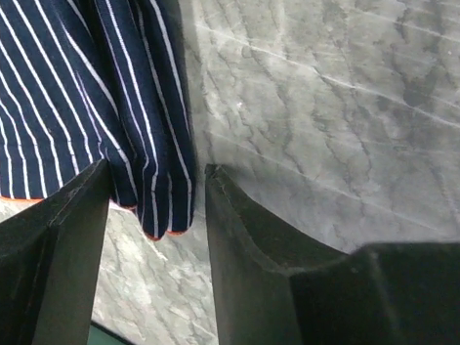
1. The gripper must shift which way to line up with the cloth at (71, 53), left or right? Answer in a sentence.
Relative to the end effector, the cloth at (71, 53) falls on the left.
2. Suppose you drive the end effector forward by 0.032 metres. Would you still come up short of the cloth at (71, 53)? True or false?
False.
